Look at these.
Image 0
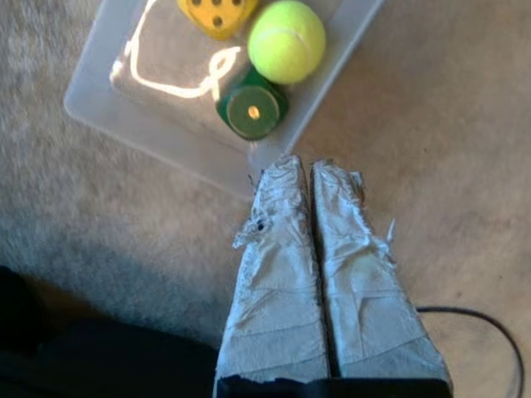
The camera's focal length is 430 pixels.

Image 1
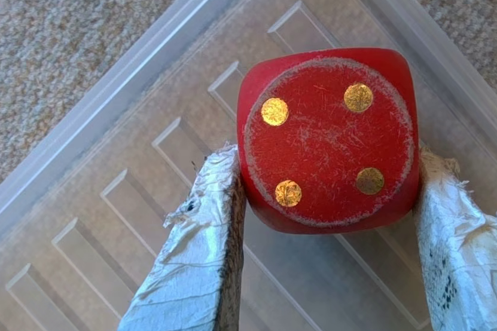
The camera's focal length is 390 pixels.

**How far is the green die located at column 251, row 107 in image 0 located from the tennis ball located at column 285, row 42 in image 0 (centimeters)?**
6.1

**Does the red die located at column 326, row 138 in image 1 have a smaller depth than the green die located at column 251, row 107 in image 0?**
Yes

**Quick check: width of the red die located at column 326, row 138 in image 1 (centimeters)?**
5.3

